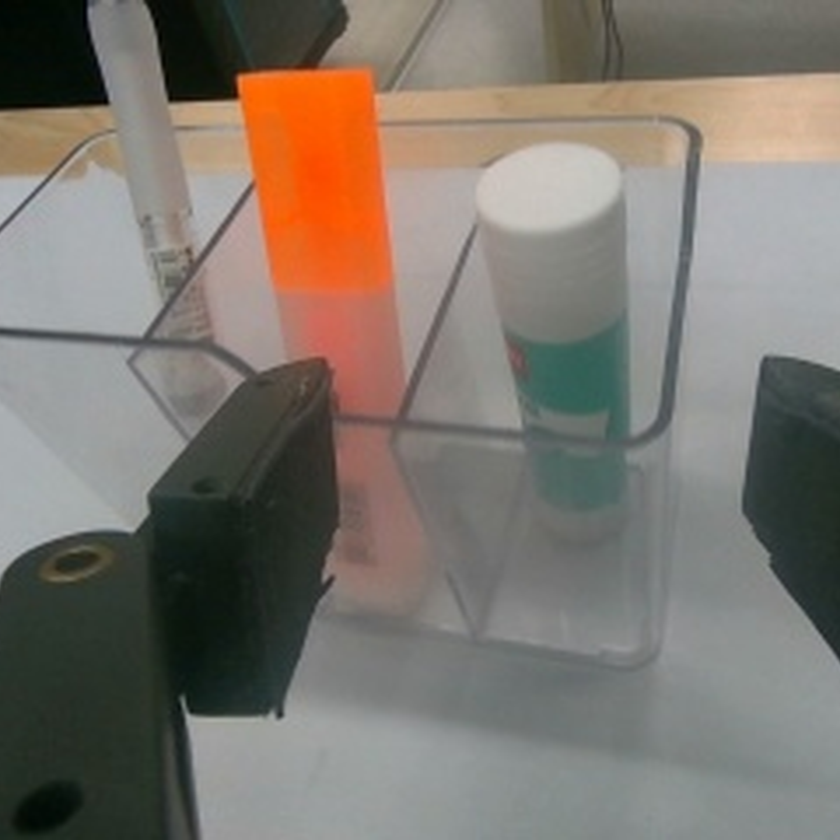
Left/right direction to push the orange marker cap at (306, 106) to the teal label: right.
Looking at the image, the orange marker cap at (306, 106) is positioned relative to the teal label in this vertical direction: up.
